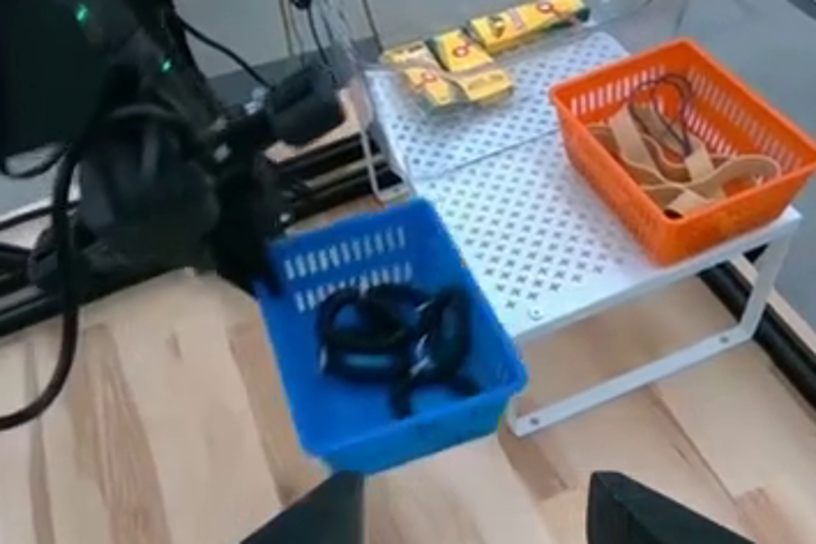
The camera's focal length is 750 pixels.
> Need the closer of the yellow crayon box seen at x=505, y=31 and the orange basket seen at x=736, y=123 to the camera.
The orange basket.
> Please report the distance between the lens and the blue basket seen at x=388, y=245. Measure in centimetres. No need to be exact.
Approximately 47 cm.
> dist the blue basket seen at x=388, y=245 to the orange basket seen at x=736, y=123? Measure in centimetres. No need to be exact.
Approximately 26 cm.
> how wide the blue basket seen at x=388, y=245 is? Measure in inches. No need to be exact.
Approximately 5 in.
